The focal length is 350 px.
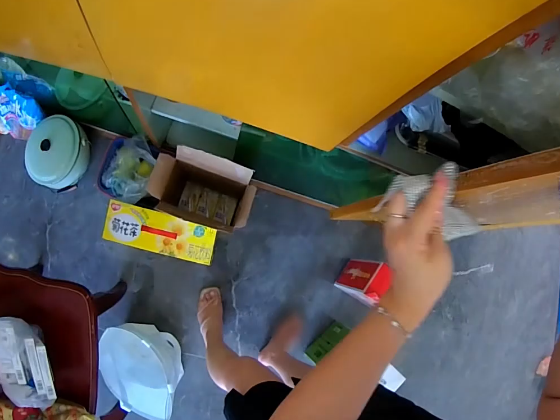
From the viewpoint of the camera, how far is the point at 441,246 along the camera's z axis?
0.925 feet

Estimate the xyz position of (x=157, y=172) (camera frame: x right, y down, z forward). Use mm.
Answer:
(-307, -90, 819)

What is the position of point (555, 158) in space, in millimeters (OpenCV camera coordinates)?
(169, -35, 165)

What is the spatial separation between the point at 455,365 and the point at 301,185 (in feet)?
3.437

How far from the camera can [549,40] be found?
251 millimetres

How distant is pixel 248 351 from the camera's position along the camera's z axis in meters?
1.154

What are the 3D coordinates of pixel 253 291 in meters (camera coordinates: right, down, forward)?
(-0.102, 0.284, 1.207)

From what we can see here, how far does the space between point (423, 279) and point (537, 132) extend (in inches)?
10.71

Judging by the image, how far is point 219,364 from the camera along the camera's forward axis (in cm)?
82.2

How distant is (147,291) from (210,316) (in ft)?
0.855

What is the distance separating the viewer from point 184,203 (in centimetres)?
113.3

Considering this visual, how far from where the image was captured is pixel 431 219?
281mm

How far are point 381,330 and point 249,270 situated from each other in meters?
0.951

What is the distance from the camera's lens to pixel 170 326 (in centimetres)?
116.6

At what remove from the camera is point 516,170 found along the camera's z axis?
7.93 inches

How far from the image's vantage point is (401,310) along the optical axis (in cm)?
29.2

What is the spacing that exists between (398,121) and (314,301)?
0.808m
